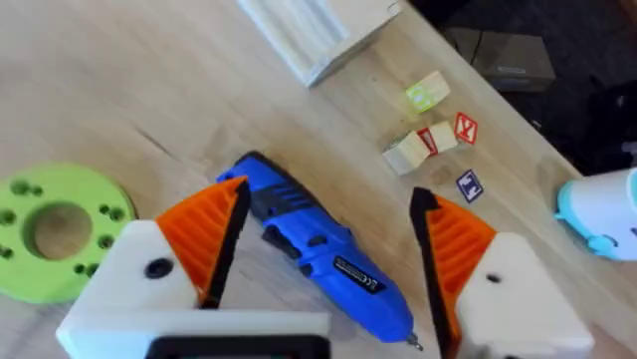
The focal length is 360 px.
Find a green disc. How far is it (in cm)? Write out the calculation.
Location: (41, 279)
Edge pixels: (67, 164), (67, 300)
Span in pixels = 300 - 164 = 136 px
Actual span ≈ 8.8 cm
Distance from the camera = focal length * actual span / span in pixels = 360 * 8.8 / 136 = 23.3 cm
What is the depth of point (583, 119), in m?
2.09
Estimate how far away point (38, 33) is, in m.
0.27
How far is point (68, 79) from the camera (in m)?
0.27
